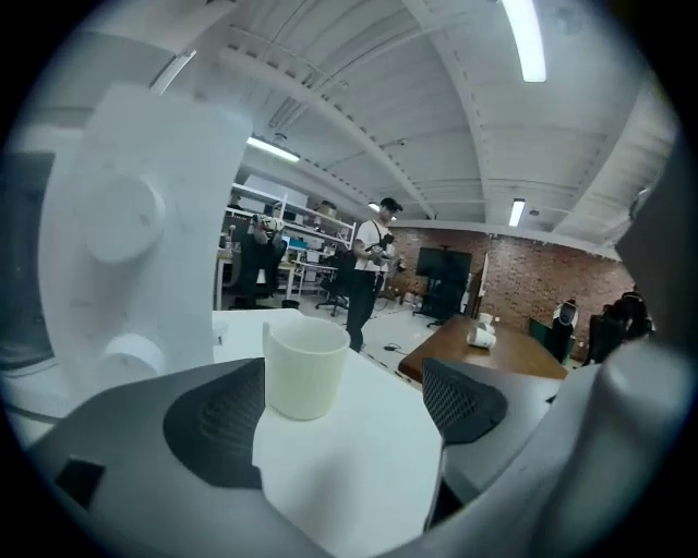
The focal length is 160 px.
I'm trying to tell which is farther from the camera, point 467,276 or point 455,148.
Farther: point 467,276
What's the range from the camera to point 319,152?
Point 319,152 sits about 2.64 m away.
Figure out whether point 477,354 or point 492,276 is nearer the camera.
I'd say point 477,354.
